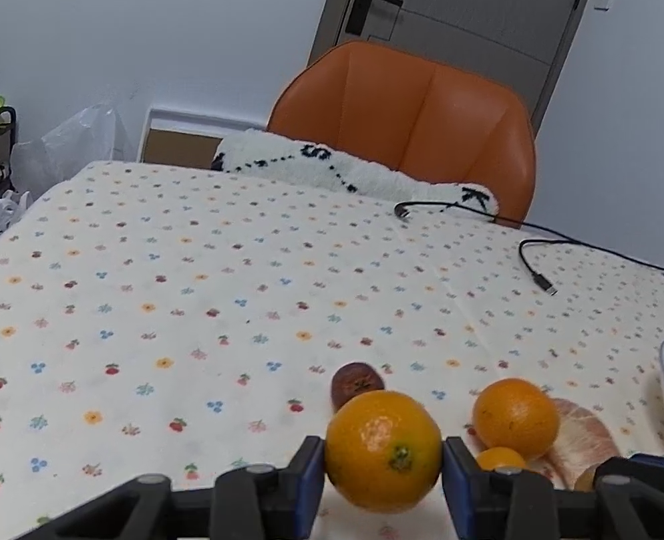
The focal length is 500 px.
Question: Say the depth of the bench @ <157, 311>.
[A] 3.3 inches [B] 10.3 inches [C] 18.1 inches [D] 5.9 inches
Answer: B

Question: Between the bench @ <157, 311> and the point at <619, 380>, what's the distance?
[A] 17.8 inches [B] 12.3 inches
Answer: B

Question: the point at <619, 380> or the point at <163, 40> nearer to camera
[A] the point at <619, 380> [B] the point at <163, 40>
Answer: A

